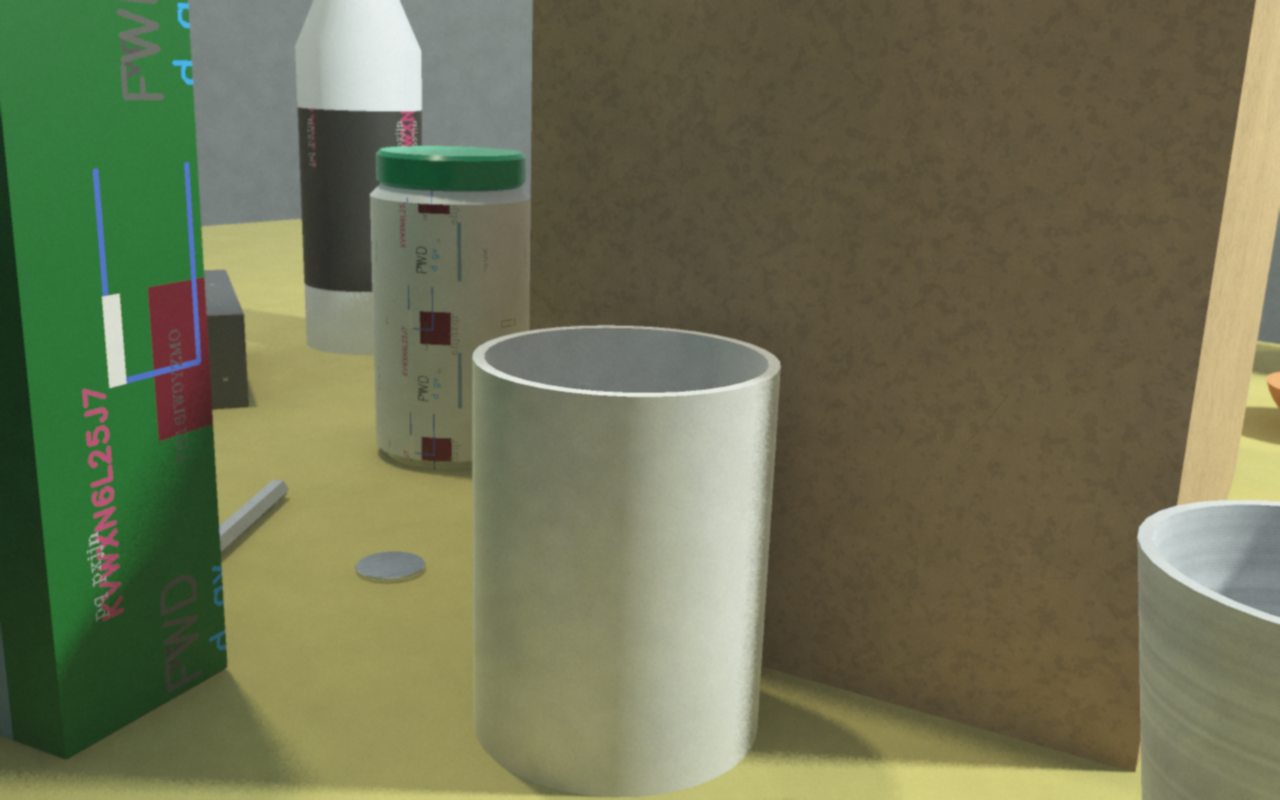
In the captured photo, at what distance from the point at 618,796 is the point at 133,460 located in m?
0.155

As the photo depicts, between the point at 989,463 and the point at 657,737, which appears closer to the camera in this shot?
the point at 657,737

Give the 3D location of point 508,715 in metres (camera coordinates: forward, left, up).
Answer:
(0.318, 0.034, -0.082)

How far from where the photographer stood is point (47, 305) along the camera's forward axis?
0.966 ft

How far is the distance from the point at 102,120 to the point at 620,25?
5.75 inches

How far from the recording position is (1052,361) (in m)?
0.319

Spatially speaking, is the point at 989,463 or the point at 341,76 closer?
the point at 989,463

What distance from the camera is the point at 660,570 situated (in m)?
0.297

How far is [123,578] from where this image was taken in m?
0.328

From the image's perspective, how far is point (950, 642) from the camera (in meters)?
0.350

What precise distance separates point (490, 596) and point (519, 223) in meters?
0.262

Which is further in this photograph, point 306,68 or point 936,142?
point 306,68

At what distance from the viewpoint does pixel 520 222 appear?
0.544m

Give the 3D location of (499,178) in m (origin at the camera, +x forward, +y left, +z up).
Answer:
(0.532, 0.061, 0.096)

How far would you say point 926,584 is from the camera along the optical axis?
350 millimetres

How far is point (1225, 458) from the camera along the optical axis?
0.486 meters

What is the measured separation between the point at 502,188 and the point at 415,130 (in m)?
0.251
